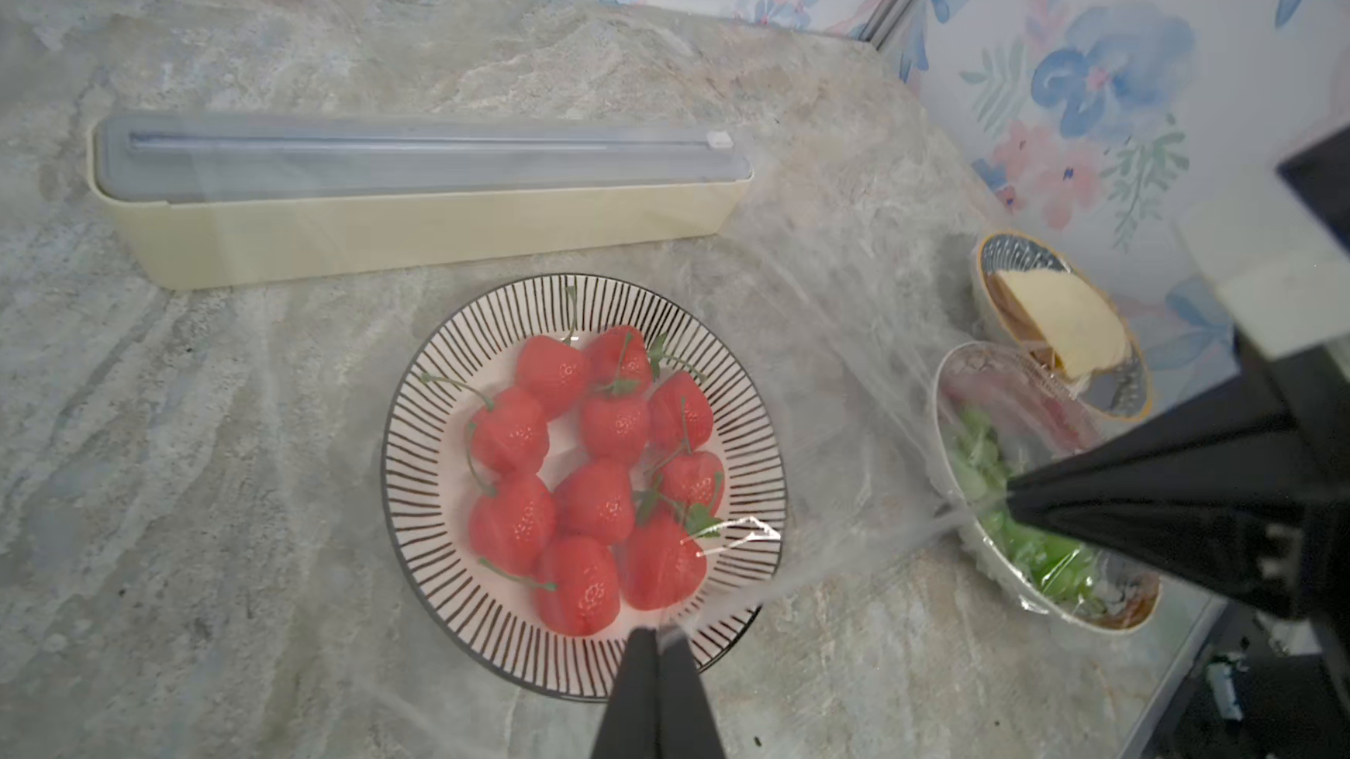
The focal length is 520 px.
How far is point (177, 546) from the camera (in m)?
0.21
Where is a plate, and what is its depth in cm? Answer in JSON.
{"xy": [479, 606], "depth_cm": 20.7}
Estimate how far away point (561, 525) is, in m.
0.24
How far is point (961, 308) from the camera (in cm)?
50.3
